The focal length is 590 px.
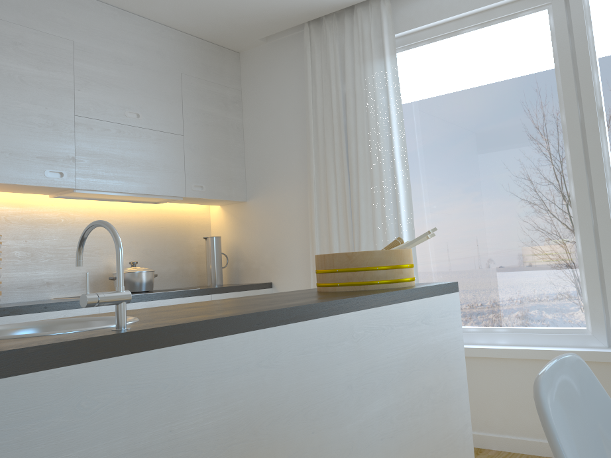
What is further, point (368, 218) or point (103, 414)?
point (368, 218)

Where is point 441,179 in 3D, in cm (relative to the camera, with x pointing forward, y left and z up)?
(355, -82, 30)

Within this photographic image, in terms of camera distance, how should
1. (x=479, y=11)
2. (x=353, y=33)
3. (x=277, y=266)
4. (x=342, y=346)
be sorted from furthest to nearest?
(x=277, y=266), (x=353, y=33), (x=479, y=11), (x=342, y=346)

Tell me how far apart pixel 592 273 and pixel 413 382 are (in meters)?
1.58

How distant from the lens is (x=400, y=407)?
185 centimetres

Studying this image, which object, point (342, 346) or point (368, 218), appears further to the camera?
point (368, 218)

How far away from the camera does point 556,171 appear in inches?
124

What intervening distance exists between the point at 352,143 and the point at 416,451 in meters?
2.19

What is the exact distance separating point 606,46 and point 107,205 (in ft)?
10.2

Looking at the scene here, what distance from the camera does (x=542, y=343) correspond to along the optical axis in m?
3.17

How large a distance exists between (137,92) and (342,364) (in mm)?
2613

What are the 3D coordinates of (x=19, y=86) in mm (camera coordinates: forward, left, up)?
(3012, 1485, 740)

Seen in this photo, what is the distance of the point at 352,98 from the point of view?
3736 mm

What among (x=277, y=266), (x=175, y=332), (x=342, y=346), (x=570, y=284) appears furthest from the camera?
(x=277, y=266)

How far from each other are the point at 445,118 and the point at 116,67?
202 cm

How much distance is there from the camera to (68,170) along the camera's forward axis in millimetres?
3206

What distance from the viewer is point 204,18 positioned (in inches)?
149

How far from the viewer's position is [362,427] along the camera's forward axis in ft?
5.47

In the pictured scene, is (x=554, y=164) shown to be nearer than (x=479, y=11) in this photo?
Yes

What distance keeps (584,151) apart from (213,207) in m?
2.66

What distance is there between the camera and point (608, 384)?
2.92 metres

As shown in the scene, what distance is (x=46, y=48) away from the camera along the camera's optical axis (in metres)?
3.15

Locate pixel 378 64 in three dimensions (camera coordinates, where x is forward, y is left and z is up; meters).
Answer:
(3.65, -0.46, 1.04)
